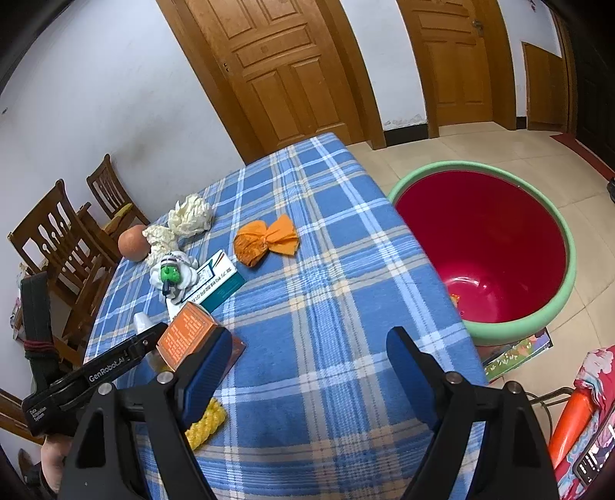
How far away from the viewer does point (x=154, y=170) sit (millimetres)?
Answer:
1404 mm
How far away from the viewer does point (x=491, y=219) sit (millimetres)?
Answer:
278 mm
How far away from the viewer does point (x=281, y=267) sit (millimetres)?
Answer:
222 mm
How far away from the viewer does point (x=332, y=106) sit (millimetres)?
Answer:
1405 mm
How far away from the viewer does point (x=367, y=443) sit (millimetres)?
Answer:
107 mm
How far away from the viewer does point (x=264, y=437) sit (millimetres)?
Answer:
128 mm
